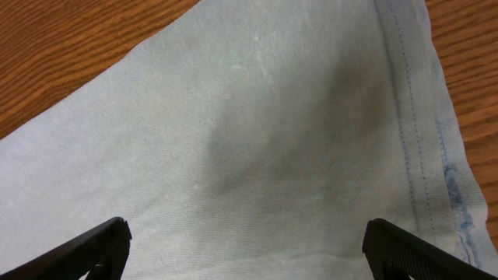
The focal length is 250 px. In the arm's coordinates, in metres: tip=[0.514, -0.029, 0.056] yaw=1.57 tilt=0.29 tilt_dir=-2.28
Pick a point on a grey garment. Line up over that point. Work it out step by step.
Grey garment: pixel (263, 133)
Where the gripper would land: (268, 174)
Gap right in the image ≈ -0.004 m
Gap up in the image ≈ 0.025 m
Image right, in the arm's axes = (cos(yaw), sin(yaw)) = (cos(1.57), sin(1.57)) = (0.001, 1.000)
Image up, in the arm's axes = (-sin(yaw), cos(yaw)) = (-1.000, 0.001)
Move = gap right × image right + gap up × image up = -0.004 × (0.001, 1.000) + 0.025 × (-1.000, 0.001) = (-0.025, -0.004) m
Goal = tip + move = (0.514, -0.029) + (-0.025, -0.004) = (0.489, -0.033) m
Length of the move = √((-0.025)² + (-0.004)²) = 0.025 m
Lined up before the move (within 0.02 m)? 0.025 ≥ 0.02, so no
